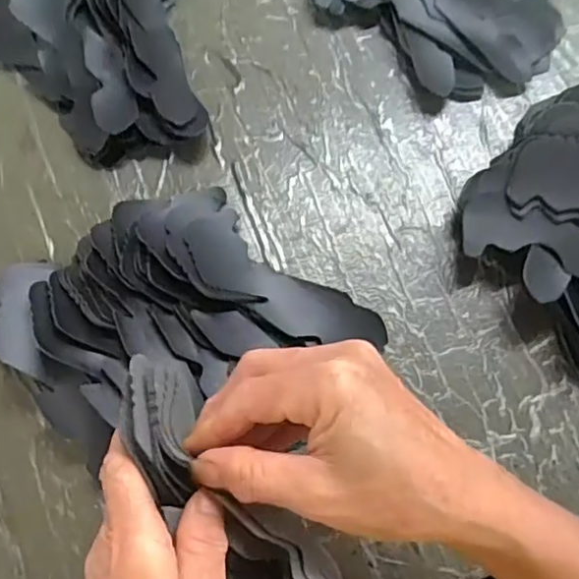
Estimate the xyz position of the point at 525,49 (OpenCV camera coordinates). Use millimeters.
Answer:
(160, -161, 446)

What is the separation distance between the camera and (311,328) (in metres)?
0.387

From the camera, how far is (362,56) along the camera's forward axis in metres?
0.458

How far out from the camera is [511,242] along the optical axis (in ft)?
1.262

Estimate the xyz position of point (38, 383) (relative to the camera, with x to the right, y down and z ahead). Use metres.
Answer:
(-0.145, 0.055, 0.357)

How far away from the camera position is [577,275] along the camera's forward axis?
38.0 cm

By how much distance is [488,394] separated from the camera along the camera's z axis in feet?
1.260

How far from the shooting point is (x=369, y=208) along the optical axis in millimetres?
425

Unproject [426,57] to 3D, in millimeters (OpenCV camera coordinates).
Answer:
(91, -152, 436)

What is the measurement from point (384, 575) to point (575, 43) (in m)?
0.377

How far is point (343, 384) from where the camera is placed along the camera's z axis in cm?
23.8

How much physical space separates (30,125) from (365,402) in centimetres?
33.4

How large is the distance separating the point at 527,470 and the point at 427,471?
163mm

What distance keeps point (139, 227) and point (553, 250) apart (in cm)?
25.4

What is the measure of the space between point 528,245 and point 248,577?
249mm

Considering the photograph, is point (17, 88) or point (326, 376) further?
point (17, 88)

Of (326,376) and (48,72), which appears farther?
(48,72)

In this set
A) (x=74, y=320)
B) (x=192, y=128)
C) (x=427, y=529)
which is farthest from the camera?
(x=192, y=128)

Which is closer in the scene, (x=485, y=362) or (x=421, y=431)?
(x=421, y=431)

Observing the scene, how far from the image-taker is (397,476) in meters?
0.231

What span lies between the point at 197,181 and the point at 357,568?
0.268m

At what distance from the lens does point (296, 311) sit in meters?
0.391

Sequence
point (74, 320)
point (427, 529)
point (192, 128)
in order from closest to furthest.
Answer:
point (427, 529) < point (74, 320) < point (192, 128)
